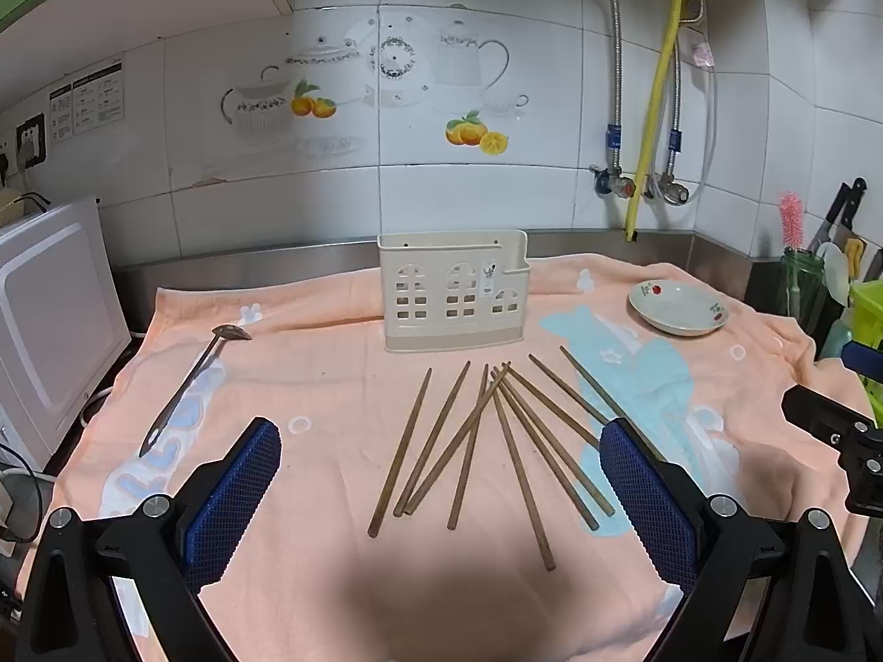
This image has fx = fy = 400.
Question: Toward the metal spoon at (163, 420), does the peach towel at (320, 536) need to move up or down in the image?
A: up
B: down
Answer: A

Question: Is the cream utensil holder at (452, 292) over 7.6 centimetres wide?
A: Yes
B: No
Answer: A

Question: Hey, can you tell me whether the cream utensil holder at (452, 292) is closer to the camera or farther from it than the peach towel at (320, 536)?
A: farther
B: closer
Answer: A

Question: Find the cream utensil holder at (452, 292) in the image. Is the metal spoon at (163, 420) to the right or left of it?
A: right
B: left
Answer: B

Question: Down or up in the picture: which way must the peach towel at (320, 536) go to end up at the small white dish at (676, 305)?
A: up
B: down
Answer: A

